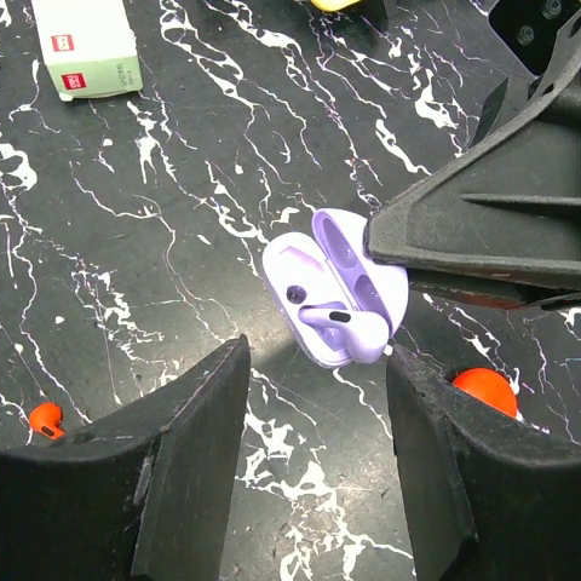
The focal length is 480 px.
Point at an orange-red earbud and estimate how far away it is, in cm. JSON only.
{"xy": [46, 416], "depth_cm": 26.3}
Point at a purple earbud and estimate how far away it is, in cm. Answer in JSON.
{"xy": [363, 327], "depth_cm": 14.6}
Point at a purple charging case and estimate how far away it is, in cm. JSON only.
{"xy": [326, 271], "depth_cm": 16.1}
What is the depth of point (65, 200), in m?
0.308
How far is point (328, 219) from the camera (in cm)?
15.4
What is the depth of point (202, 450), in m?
0.092
